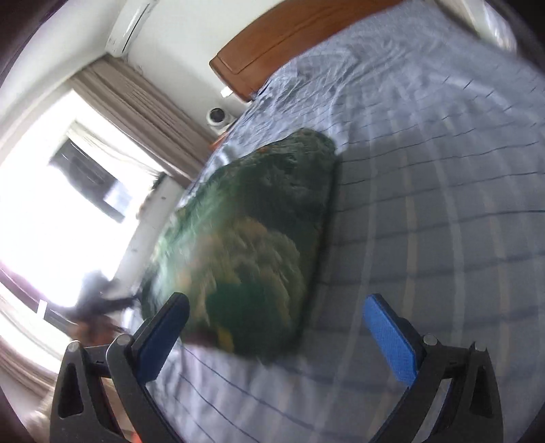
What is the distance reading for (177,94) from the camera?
1.823 meters

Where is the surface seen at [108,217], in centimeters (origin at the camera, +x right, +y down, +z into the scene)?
(-209.9, -21.2, 202.9)

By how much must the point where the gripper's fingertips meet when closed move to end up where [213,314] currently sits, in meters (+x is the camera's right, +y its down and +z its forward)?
(-0.055, 0.033, 0.039)

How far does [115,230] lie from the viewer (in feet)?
6.825

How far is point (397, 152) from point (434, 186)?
8.5cm

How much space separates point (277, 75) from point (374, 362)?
5.165 feet

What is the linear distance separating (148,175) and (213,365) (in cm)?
263.1

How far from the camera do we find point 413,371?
51mm

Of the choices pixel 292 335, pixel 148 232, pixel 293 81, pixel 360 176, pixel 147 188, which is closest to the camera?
pixel 292 335

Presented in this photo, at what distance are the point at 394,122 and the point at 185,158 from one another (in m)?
2.176

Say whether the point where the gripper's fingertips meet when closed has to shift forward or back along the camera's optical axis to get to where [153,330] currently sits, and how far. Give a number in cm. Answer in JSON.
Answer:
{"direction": "back", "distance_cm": 5.6}

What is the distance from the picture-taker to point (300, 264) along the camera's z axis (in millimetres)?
197

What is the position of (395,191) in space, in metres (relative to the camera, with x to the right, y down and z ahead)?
(0.130, -0.046, 0.196)

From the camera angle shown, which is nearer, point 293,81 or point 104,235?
point 293,81

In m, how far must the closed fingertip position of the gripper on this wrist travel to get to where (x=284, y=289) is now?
0.055

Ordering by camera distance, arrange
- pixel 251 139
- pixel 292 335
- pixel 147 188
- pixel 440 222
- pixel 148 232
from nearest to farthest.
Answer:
1. pixel 440 222
2. pixel 292 335
3. pixel 251 139
4. pixel 148 232
5. pixel 147 188

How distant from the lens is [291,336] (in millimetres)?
178

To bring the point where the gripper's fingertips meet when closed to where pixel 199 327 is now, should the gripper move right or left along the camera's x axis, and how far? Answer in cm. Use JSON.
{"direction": "left", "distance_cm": 6.9}

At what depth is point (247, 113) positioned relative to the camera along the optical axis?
1122 mm

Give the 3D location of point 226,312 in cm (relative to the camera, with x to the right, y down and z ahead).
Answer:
(-4.2, 6.7, 16.9)

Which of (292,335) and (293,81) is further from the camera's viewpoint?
(293,81)

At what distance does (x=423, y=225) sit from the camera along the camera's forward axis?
0.153m

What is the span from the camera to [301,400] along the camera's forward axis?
0.134 metres

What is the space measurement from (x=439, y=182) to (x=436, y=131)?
0.102 meters

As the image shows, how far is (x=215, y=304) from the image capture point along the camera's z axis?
171 millimetres

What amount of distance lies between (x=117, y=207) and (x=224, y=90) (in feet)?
6.290

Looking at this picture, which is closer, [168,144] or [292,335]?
[292,335]
